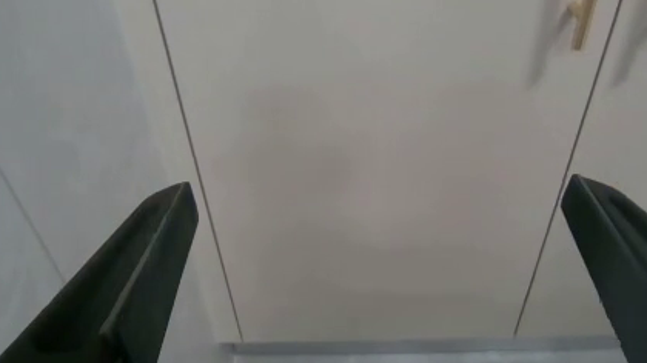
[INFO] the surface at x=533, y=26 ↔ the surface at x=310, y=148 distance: 23 cm
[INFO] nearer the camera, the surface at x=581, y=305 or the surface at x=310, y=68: the surface at x=310, y=68
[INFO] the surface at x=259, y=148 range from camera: 50 cm
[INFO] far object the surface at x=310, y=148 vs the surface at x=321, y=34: the surface at x=310, y=148
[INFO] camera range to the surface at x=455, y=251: 59 cm
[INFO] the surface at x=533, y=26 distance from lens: 42 cm
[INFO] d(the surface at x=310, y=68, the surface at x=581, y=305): 49 cm
